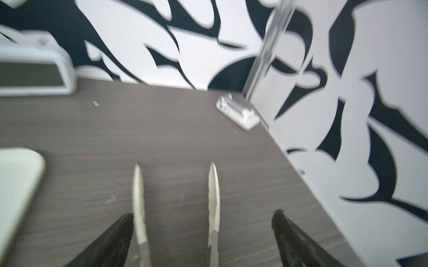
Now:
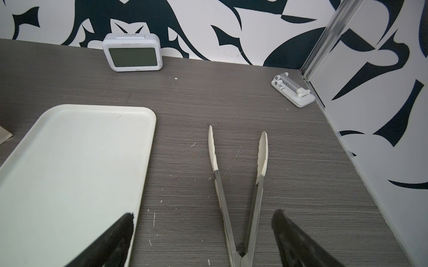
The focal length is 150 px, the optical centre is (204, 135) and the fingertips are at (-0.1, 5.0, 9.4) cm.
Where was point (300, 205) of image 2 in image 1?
[268, 261]
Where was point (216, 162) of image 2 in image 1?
[143, 227]
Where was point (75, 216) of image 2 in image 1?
out of view
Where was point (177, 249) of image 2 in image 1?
out of view
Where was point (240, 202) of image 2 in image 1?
out of view
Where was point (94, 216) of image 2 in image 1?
out of view
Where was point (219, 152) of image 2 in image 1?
[154, 203]
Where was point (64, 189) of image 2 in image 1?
out of view
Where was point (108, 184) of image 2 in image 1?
out of view
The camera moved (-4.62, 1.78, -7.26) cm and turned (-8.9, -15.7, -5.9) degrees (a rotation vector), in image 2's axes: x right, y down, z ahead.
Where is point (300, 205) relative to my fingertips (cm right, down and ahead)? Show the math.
In image 1: (268, 261)
Lens distortion: small
With the camera's turn undone = (268, 261) rotated by (8.9, 15.7, 5.9) degrees = (299, 248)
Disparity in y = 248 - 205 = 43 px
Pixels from centre = 248 - 135 = 113 px
Depth = (focal length * move down - pixels from centre * move ahead) / disparity = (150 * 1.78 - 113 * (-7.26)) / 43 = (267 - (-820.38)) / 43 = 1087.38 / 43 = 25.3 cm
Right of the camera ≈ 16.3 cm
Down from the camera ≈ 11.1 cm
Offset = (right, down, depth) - fingertips = (16.3, 11.1, 25.3) - (-0.1, 5.0, 9.4) = (16.4, 6.1, 15.9) cm
Between the fingers? no
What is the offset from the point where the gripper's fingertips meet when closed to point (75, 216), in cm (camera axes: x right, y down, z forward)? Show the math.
In image 1: out of view, so can't triangulate
Depth by eye ≈ 21.4 cm
Right of the camera ≈ -18.4 cm
Down from the camera ≈ 10.9 cm
Offset = (right, down, depth) - fingertips = (-18.4, 10.9, 21.4) - (-0.1, 5.0, 9.4) = (-18.3, 5.9, 12.0) cm
Between the fingers? no
